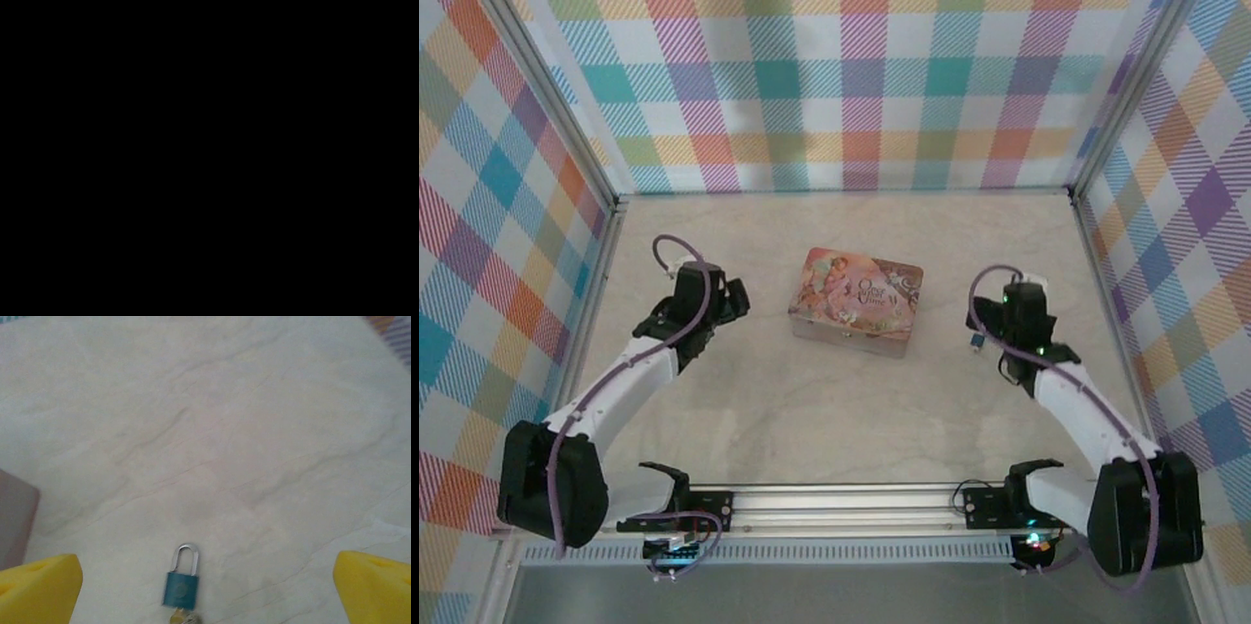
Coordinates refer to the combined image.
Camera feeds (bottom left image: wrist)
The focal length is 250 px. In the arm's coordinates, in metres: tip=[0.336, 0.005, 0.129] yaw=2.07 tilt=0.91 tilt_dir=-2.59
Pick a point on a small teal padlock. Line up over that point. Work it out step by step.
Small teal padlock: at (180, 589)
Where the gripper would land: (218, 579)
Gap right in the picture ~ -0.028 m
Gap up in the picture ~ -0.006 m
Picture right, in the arm's axes = (cos(yaw), sin(yaw)) = (cos(2.07), sin(2.07)) = (-0.479, 0.878)
Picture up, in the arm's axes = (-sin(yaw), cos(yaw)) = (-0.878, -0.479)
Move = gap right * picture right + gap up * picture up = -0.028 * (-0.479, 0.878) + (-0.006) * (-0.878, -0.479) = (0.019, -0.022) m
Target = tip + move = (0.336, 0.005) + (0.019, -0.022) = (0.355, -0.017) m
Length of the move = sqrt(0.019**2 + (-0.022)**2) = 0.029 m
Lined up already (within 0.02 m)? 0.029 >= 0.02, so no
